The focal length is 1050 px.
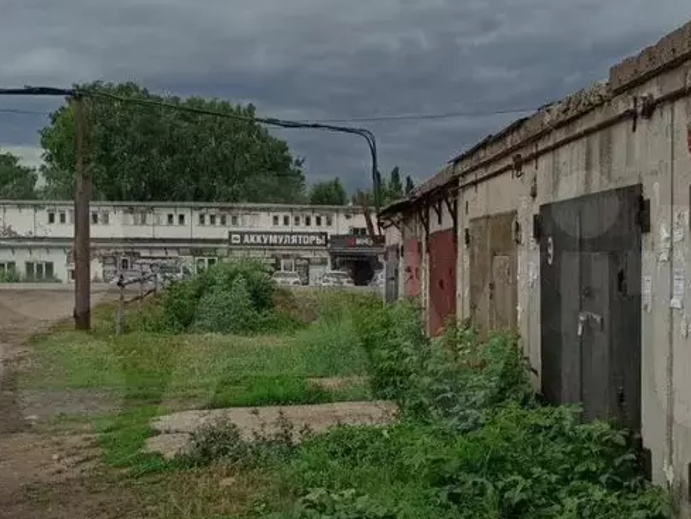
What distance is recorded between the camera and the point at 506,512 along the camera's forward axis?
5945 mm

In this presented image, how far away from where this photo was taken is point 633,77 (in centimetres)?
623

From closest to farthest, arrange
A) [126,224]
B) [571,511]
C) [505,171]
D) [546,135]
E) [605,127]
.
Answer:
[571,511]
[605,127]
[546,135]
[505,171]
[126,224]

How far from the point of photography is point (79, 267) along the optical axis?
23.4 meters

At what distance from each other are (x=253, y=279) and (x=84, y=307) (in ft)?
14.7

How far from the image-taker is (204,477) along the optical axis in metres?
7.96

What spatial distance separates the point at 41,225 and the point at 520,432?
2494 inches

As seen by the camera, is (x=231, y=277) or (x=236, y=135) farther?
(x=236, y=135)

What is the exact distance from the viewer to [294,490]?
711 cm

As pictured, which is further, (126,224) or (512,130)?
(126,224)

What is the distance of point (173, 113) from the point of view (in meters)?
67.6

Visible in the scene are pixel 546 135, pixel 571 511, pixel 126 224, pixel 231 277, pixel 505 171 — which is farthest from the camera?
pixel 126 224

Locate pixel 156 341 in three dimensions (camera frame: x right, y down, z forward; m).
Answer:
(-3.65, 1.59, 20.35)

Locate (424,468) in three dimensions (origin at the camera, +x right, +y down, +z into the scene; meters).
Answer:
(0.50, 1.33, 6.61)

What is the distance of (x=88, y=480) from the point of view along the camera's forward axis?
8194 millimetres

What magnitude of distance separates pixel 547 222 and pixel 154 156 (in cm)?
6312

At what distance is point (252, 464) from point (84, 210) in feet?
54.2

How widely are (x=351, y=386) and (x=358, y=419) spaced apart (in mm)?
2493

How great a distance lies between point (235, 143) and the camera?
72.2m

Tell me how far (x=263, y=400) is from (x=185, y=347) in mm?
7647

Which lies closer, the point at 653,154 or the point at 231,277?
the point at 653,154

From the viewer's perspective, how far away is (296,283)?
51.9 metres

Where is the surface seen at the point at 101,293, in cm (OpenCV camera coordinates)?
(-967, 137, 4189)
